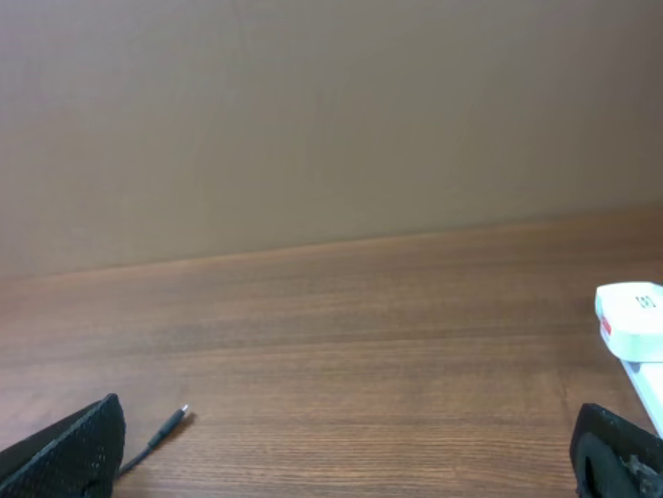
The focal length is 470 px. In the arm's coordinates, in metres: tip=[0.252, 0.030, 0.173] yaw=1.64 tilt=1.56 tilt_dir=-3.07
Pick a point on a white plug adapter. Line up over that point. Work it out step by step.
White plug adapter: at (657, 327)
Spot straight below the gripper: below the picture
Error right in the picture ≈ 0.177 m
Error up in the picture ≈ 0.177 m
Picture right, in the arm's axes = (cos(yaw), sin(yaw)) = (cos(1.64), sin(1.64)) = (-0.069, 0.998)
Picture up, in the arm's axes = (-sin(yaw), cos(yaw)) = (-0.998, -0.069)
Move = error right · picture right + error up · picture up = 0.177 · (-0.069, 0.998) + 0.177 · (-0.998, -0.069) = (-0.189, 0.164) m
Goal = tip + move = (0.252, 0.030) + (-0.189, 0.164) = (0.063, 0.194) m
Length of the move = √((-0.189)² + 0.164²) = 0.250 m
Already lined up (within 0.02 m)? 0.250 ≥ 0.02, so no
